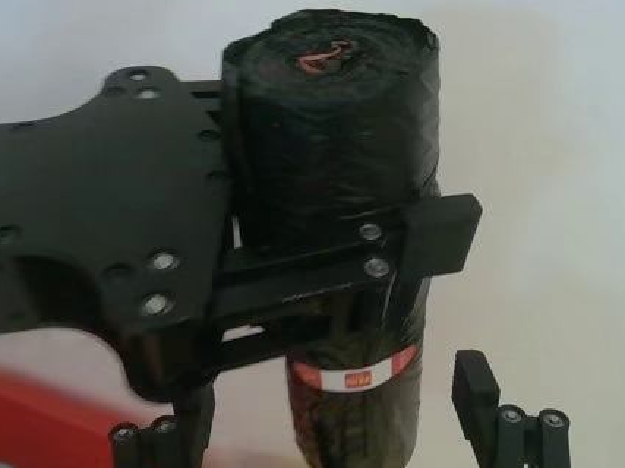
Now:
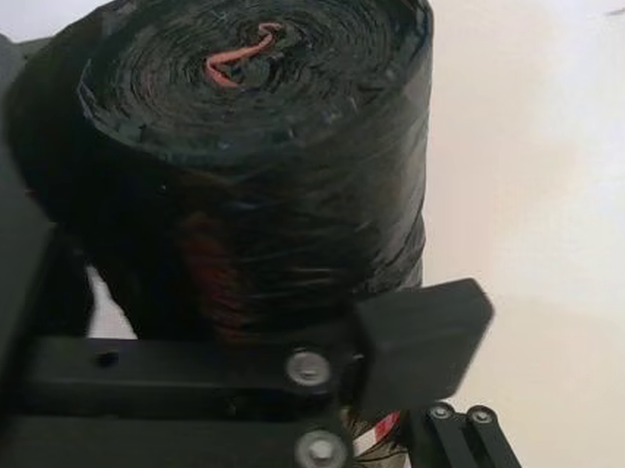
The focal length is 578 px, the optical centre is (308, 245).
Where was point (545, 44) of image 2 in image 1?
[583, 69]
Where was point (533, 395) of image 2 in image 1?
[565, 376]
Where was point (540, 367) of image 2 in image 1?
[572, 351]
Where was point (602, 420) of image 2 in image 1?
out of view
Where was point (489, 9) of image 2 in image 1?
[536, 40]
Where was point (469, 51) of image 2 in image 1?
[517, 74]
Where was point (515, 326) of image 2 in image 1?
[551, 313]
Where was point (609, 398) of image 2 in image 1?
out of view
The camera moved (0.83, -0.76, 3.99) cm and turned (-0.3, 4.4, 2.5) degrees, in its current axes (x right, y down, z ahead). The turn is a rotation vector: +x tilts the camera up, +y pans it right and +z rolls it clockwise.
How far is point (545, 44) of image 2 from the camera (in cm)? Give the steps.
Match in image 1: (583, 69)
Lens distortion: small
Without the rotation = (583, 69) rotated by (0.3, -4.4, -2.5) degrees = (523, 61)
Parallax in x = 523 − 545 = -22 px
Pixels from centre = 523 − 308 = 215 px
Depth = (focal length × move right − pixels from centre × move ahead) / parallax = (578 × 0.83 − 215 × 3.99) / (-22) = (479.74 − 857.85) / (-22) = -378.11 / (-22) = 17.2 cm
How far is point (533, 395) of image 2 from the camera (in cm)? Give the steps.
Match in image 1: (565, 376)
Lens distortion: small
Without the rotation = (565, 376) rotated by (0.3, -4.4, -2.5) degrees = (518, 359)
Parallax in y = 359 − 395 = -36 px
Pixels from centre = 359 − 245 = 114 px
Depth = (focal length × move down − pixels from centre × move ahead) / parallax = (578 × (-0.76) − 114 × 3.99) / (-36) = (-439.28 − 454.86) / (-36) = -894.14 / (-36) = 24.8 cm
